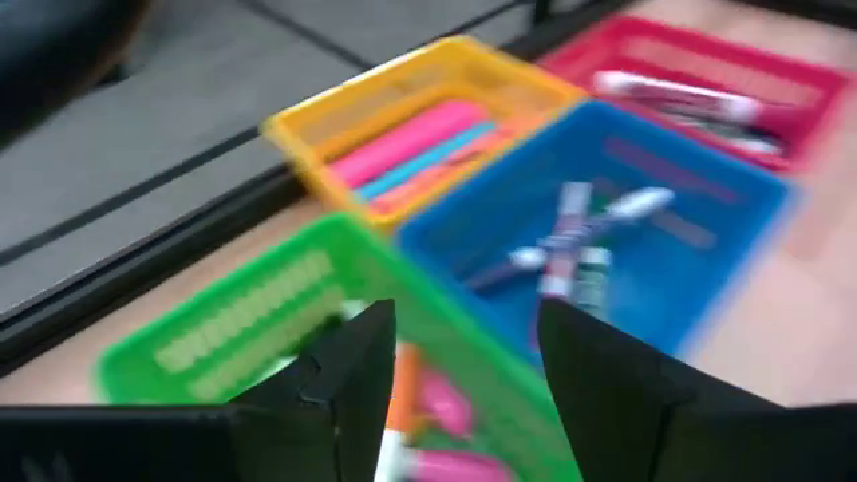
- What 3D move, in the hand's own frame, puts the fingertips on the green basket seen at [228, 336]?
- 9.8 cm left; 4.5 cm down; 6.4 cm forward
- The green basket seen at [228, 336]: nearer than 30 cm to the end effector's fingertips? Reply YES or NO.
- YES
